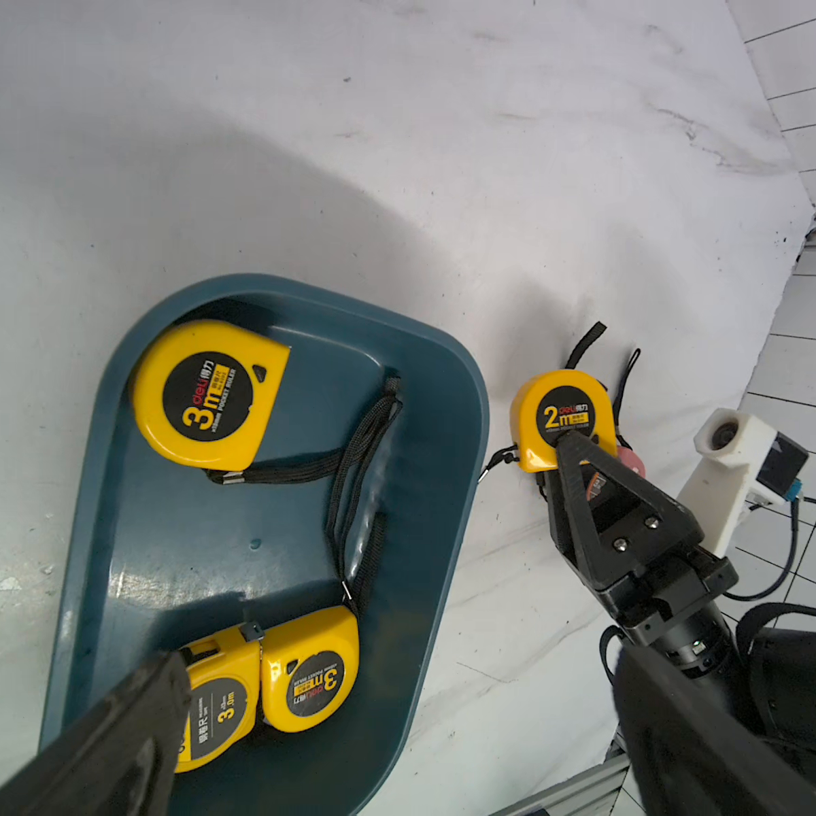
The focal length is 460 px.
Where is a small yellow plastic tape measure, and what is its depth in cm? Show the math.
Location: (209, 378)
Opposite edges: (180, 463), (227, 323)
Size in the image = √((227 − 180)² + (463 − 323)²) = 148 px
True size ≈ 5.5 cm
Depth = focal length × true size / size in the image = 460 × 5.5 / 148 = 17.1 cm
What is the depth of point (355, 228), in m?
0.231
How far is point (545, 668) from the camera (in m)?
0.467
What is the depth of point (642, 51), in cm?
31.7
